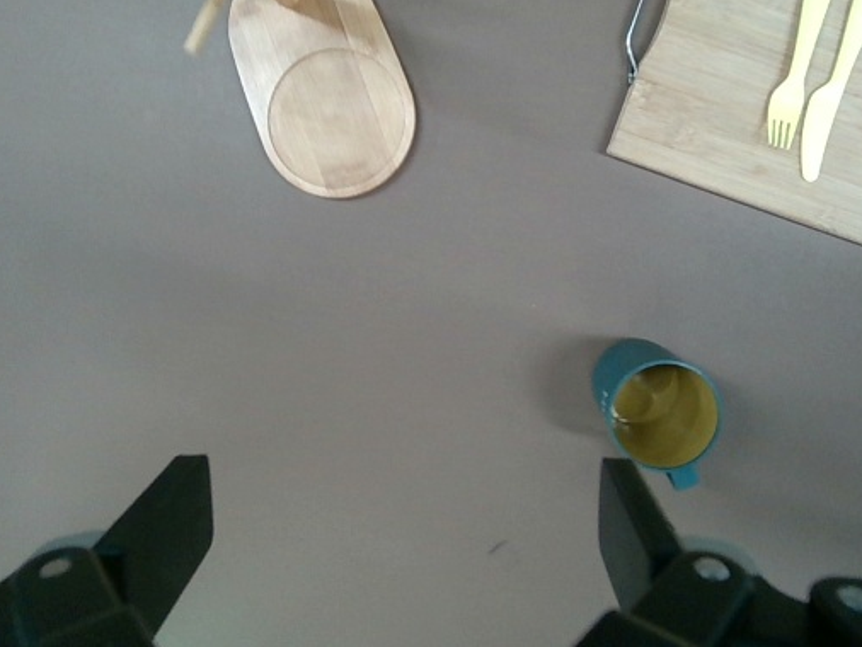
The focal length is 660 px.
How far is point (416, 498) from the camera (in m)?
0.589
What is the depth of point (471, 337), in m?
0.579
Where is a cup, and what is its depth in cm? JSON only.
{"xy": [658, 412], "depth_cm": 55.2}
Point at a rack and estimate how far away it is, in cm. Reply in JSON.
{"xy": [322, 74], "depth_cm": 56.8}
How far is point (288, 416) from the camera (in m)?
0.594
